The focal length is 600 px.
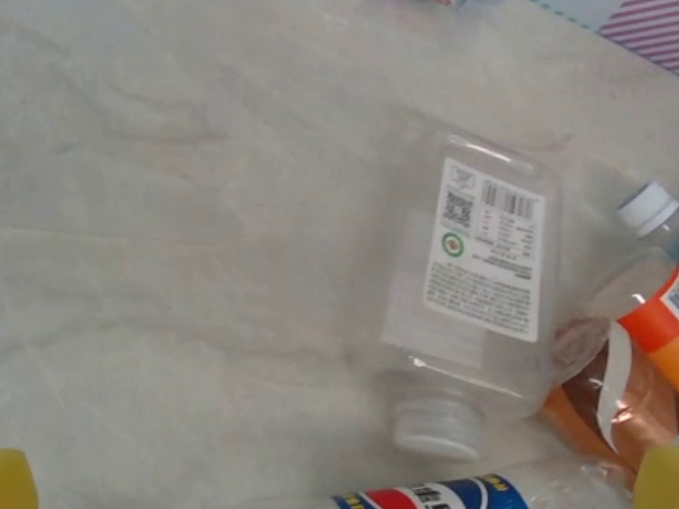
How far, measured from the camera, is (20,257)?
0.907 ft

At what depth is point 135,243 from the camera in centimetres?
29.5

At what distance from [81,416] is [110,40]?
0.210 metres

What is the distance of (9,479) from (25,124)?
0.870ft

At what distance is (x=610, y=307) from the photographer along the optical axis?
0.314 metres

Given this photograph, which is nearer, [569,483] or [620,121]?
[569,483]

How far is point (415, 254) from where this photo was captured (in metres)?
0.280

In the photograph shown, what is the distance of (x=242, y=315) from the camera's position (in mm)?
297

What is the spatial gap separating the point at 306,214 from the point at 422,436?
135 mm

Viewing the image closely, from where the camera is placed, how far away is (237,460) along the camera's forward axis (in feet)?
0.883

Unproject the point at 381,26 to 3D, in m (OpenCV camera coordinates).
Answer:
(0.029, -0.155, 0.409)

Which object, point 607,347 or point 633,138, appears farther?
point 633,138

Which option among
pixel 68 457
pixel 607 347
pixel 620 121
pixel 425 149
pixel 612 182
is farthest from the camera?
pixel 620 121

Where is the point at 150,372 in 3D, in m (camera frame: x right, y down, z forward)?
(-0.087, 0.054, 0.274)

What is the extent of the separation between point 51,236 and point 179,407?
0.103 metres

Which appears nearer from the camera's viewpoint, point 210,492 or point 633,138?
point 210,492

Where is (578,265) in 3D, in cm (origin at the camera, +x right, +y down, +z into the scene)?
(14.9, 0.7, 37.5)

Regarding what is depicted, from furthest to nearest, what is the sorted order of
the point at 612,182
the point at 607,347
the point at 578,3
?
the point at 578,3 → the point at 612,182 → the point at 607,347

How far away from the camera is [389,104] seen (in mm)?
383

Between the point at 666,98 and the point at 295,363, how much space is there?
0.373 metres

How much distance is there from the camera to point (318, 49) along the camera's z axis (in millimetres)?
384

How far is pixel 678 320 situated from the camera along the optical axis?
11.90 inches

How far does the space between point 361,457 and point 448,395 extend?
5.5 cm
